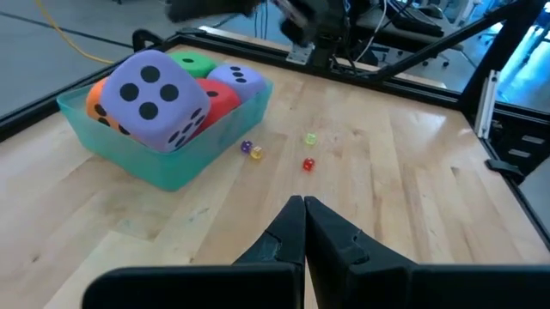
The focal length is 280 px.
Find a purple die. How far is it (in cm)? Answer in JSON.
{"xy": [155, 99], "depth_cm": 28.6}
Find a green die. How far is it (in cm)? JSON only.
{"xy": [195, 63], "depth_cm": 44.5}
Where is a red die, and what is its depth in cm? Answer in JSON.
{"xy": [224, 99], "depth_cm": 37.0}
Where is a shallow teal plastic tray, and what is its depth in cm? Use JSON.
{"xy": [167, 170], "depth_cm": 31.1}
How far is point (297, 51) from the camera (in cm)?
73.5
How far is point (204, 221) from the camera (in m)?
0.31
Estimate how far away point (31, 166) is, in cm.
33.5
